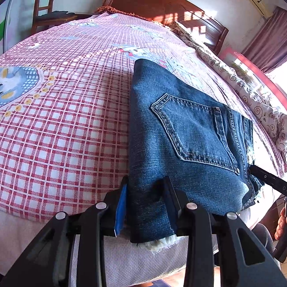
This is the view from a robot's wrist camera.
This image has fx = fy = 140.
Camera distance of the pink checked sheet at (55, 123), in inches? roughly 5 inches
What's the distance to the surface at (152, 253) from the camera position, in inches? roughly 4 inches
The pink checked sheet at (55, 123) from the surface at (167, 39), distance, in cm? roughly 99 centimetres
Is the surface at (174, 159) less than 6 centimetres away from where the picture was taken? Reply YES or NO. NO
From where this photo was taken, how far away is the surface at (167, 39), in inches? roughly 29 inches
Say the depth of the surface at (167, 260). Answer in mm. roughly 96 millimetres
